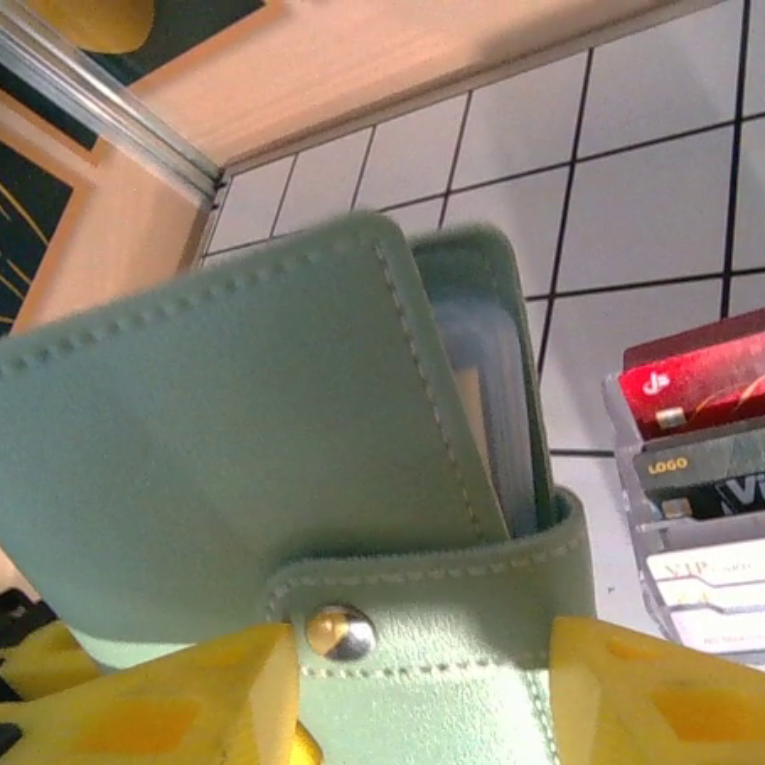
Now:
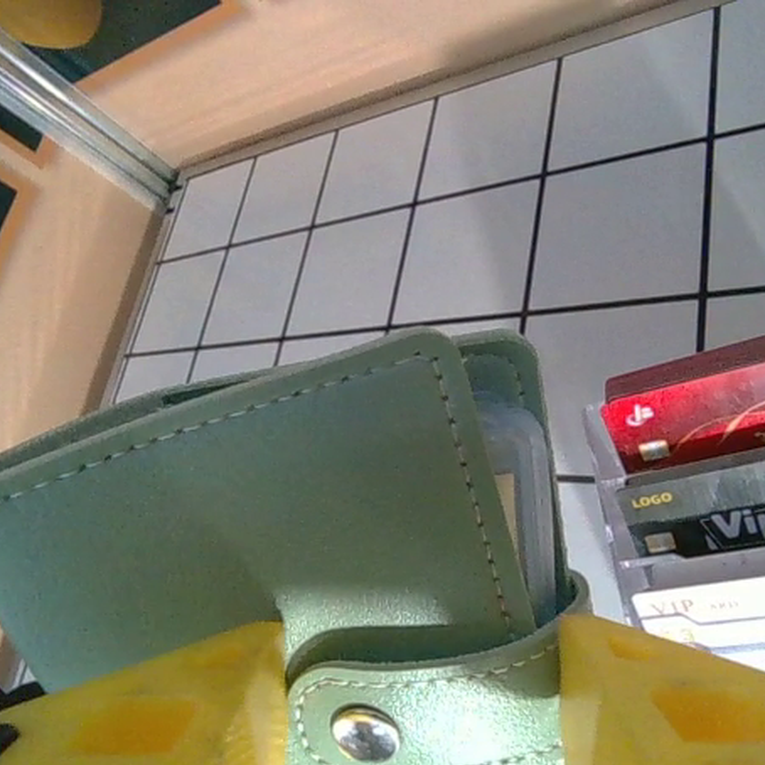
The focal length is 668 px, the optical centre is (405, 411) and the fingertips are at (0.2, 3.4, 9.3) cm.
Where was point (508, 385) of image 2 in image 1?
[480, 280]
